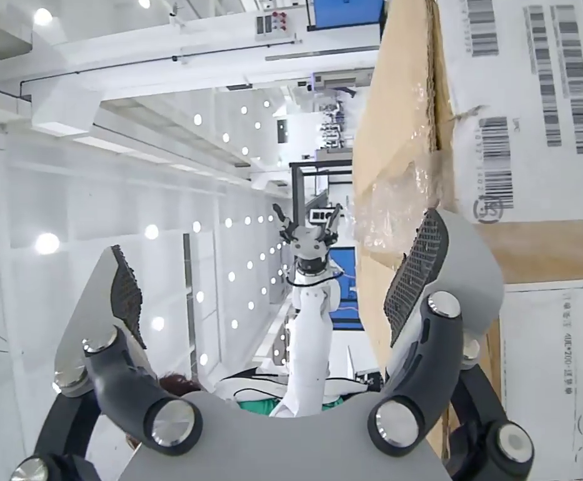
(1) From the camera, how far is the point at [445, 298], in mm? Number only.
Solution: 79
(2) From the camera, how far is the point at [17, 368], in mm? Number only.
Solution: 3021
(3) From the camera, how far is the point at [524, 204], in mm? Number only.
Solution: 121
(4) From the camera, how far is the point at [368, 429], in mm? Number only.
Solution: 59
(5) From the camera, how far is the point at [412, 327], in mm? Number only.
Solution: 80
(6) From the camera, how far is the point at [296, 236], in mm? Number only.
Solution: 594
